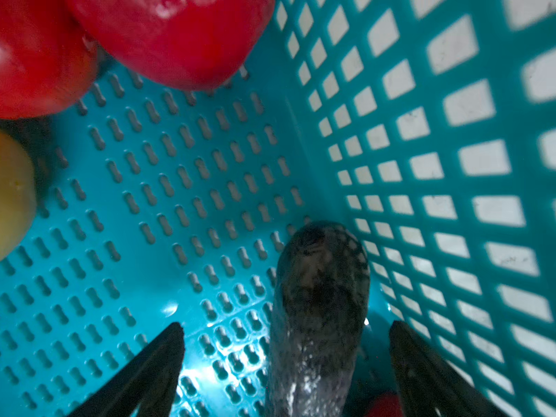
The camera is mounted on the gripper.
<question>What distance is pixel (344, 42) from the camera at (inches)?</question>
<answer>2.6 inches</answer>
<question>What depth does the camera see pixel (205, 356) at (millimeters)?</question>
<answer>126 millimeters</answer>
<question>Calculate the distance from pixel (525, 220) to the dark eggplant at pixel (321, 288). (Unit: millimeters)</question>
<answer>57 millimeters</answer>
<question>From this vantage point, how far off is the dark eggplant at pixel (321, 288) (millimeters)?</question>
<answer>83 millimeters</answer>
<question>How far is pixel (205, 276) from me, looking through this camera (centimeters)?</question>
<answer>12.0 centimeters</answer>
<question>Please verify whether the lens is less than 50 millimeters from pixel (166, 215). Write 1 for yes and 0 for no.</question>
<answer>0</answer>
